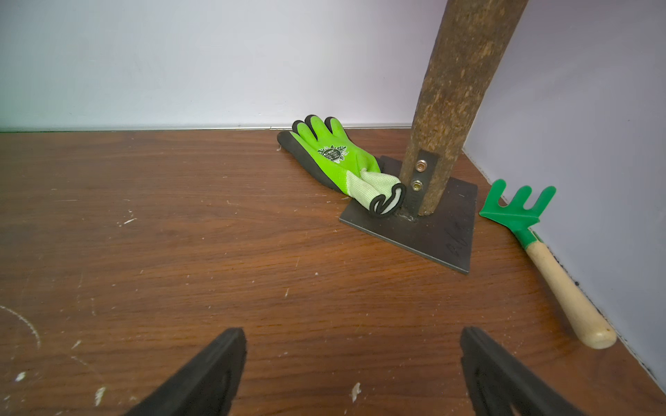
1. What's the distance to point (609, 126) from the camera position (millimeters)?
256 mm.
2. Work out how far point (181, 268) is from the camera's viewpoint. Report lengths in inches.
8.8 in.
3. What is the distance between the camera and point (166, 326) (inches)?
7.4 in.
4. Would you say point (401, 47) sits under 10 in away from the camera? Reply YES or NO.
NO.
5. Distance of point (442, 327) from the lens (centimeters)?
19.6 cm.
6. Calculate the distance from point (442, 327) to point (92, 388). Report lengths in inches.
10.1 in.
